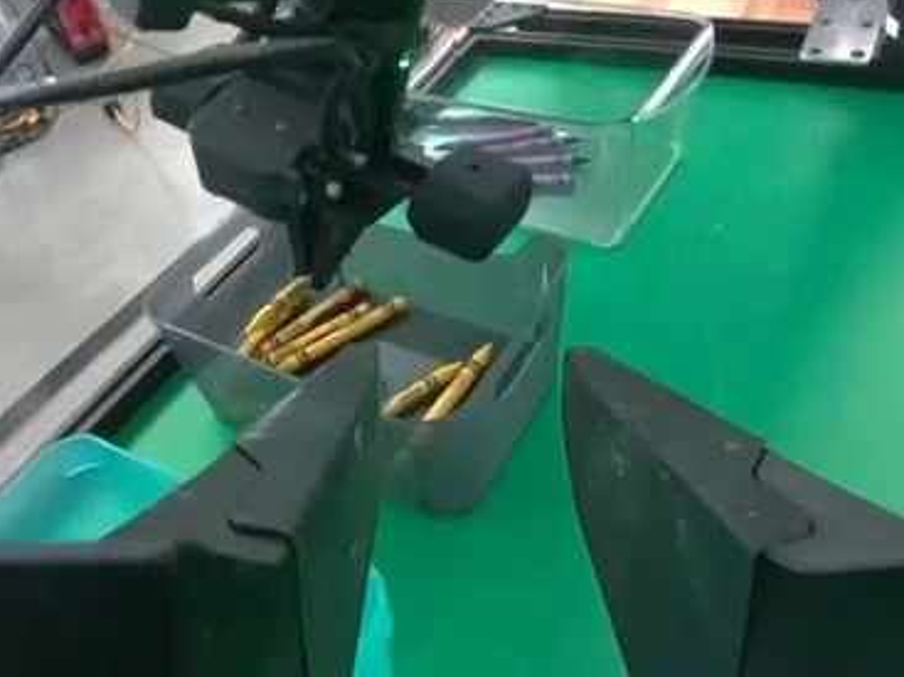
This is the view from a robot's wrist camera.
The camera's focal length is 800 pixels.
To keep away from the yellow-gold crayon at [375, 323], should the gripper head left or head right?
right
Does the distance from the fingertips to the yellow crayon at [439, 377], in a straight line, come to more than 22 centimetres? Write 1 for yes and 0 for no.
1
